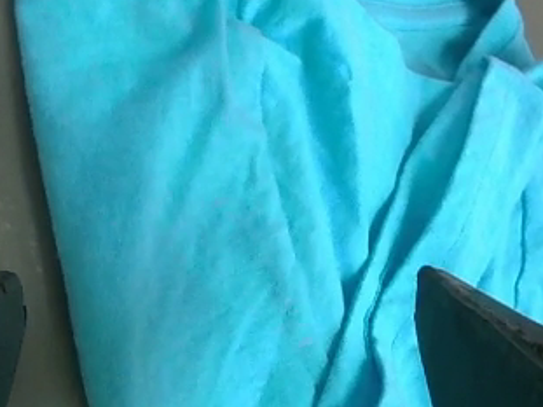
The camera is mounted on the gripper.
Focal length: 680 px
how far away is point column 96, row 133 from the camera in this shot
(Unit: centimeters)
About 15.3 cm
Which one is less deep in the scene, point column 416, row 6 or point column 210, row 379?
Point column 210, row 379
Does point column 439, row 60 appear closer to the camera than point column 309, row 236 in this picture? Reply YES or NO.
NO
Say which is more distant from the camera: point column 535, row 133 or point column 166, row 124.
Point column 535, row 133
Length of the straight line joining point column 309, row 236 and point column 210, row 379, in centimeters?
About 4.9 cm
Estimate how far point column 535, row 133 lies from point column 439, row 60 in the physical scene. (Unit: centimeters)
About 4.6 cm
